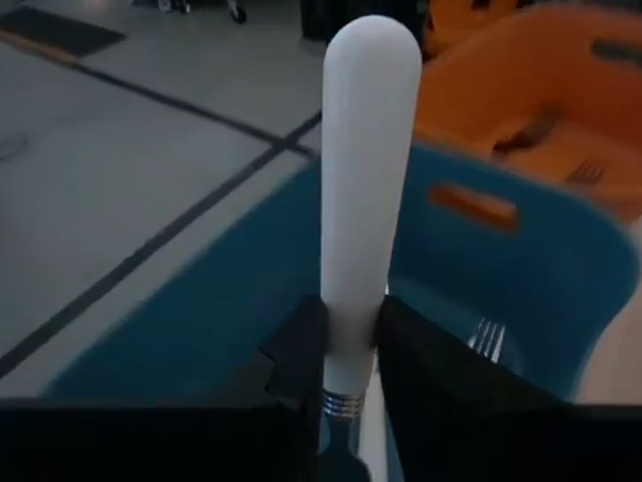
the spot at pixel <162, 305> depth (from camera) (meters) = 0.21
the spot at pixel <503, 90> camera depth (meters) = 0.45
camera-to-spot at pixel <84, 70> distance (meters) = 2.79
